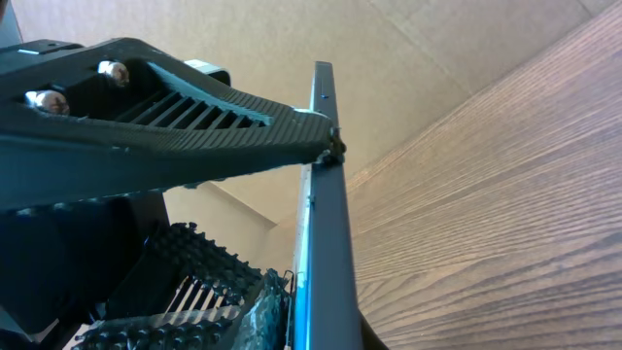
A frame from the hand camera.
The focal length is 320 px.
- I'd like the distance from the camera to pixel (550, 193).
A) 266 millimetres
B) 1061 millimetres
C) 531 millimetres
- A
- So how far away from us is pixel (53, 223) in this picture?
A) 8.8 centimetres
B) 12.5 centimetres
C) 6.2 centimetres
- A
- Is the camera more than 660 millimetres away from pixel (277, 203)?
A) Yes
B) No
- A
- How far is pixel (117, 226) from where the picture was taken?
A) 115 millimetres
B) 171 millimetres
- A
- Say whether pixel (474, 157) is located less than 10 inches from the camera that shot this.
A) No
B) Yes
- A
